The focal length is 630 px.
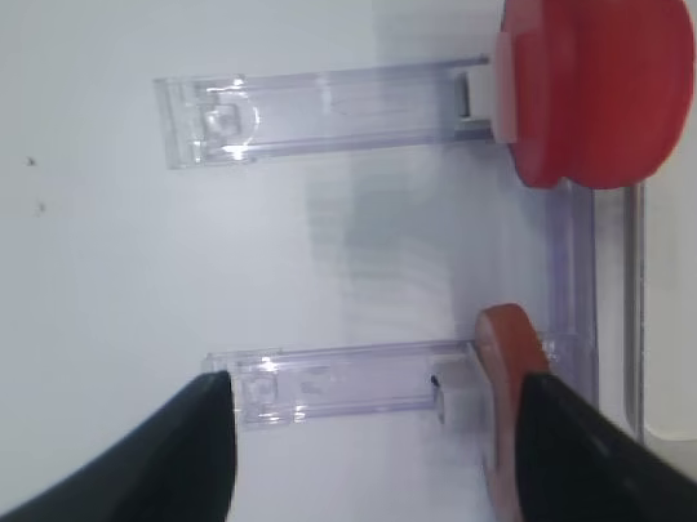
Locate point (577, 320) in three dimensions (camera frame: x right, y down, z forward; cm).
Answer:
(10.9, 2.8, 29.8)

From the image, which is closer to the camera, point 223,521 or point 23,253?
point 223,521

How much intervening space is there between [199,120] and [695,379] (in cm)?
26.3

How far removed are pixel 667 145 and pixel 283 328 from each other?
18.1 centimetres

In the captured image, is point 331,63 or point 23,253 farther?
point 23,253

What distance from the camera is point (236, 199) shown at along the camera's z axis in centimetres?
28.9

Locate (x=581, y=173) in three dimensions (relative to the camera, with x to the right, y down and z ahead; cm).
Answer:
(8.7, -3.3, 23.3)

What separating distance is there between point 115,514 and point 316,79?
0.231 m

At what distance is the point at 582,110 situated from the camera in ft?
0.711

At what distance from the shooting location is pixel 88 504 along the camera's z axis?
7.6 centimetres

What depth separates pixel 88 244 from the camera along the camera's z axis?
296 millimetres

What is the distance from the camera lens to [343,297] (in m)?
0.298

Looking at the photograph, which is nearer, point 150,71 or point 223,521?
point 223,521

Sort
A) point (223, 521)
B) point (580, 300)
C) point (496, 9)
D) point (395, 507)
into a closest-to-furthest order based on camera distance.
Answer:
point (223, 521) → point (496, 9) → point (580, 300) → point (395, 507)

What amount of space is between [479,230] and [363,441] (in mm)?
119

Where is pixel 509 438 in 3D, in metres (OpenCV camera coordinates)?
(0.056, 0.062, 0.220)

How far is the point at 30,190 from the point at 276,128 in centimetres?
11.5

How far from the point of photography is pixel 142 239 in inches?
11.61

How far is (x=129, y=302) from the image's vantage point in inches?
11.88

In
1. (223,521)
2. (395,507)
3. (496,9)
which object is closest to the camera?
(223,521)

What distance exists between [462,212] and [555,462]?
199 mm

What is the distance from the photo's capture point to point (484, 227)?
0.290m

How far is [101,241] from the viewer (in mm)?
296
